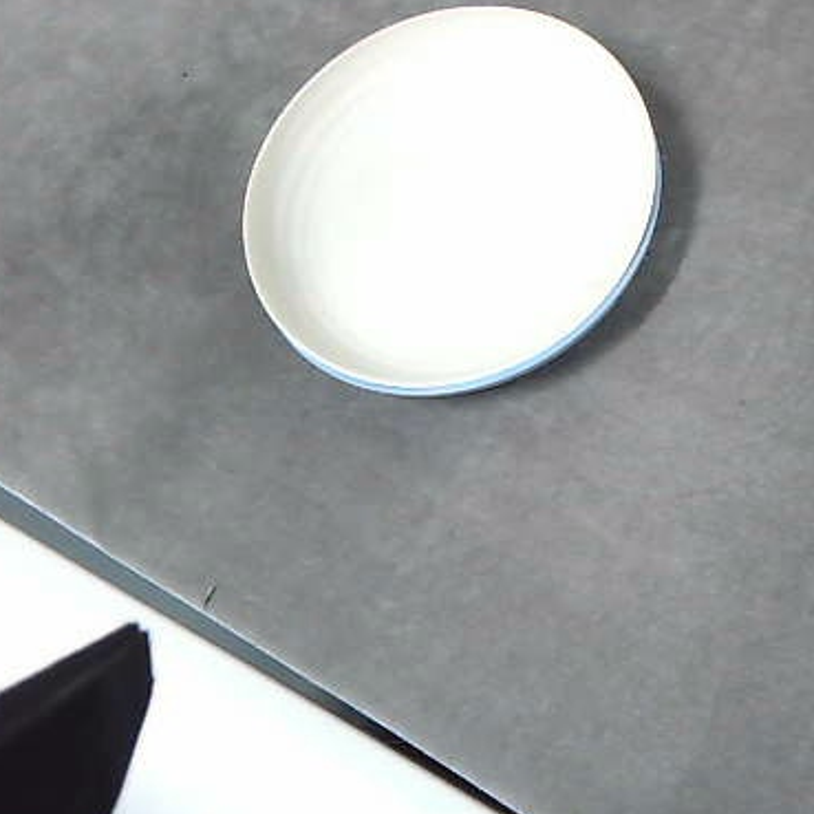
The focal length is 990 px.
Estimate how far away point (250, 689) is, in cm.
42.4
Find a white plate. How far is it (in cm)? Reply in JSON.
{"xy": [451, 201], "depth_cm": 49.1}
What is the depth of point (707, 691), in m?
0.376
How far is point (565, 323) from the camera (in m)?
0.443
